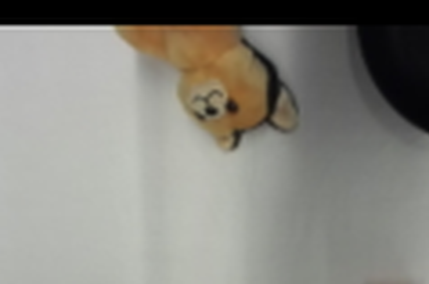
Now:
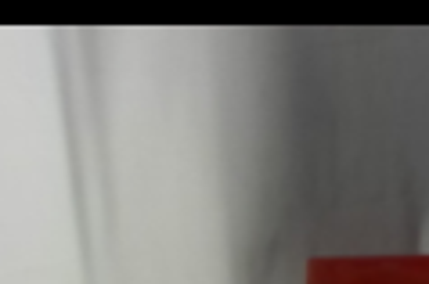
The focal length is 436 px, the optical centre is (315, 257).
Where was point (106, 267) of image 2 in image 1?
out of view
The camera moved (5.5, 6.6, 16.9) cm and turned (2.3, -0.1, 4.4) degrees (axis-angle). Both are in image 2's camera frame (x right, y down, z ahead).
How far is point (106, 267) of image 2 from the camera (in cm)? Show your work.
Match in image 1: out of view, so can't triangulate
Estimated depth ~ 24.2 cm
